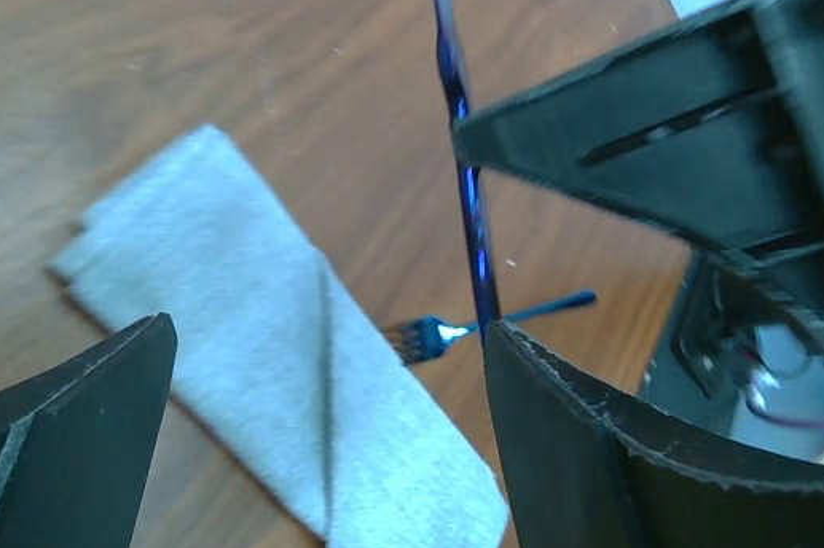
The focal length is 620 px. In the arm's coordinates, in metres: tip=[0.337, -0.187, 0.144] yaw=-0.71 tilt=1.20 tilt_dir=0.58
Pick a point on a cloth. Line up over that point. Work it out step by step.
Cloth: at (284, 368)
Spot straight below the gripper: (146, 361)
Error right in the image: about 0.054 m
Error up in the image: about -0.002 m
Image right, in the arm's axes = (cos(yaw), sin(yaw)) = (cos(-0.71), sin(-0.71)) = (0.758, -0.652)
Image up, in the arm's axes = (-sin(yaw), cos(yaw)) = (0.652, 0.758)
Move = error right * image right + error up * image up = 0.054 * (0.758, -0.652) + (-0.002) * (0.652, 0.758) = (0.040, -0.037) m
Goal = tip + move = (0.337, -0.187) + (0.040, -0.037) = (0.377, -0.224) m
Length of the move = sqrt(0.040^2 + (-0.037)^2) = 0.054 m
Already lined up (within 0.02 m)? 0.054 >= 0.02, so no
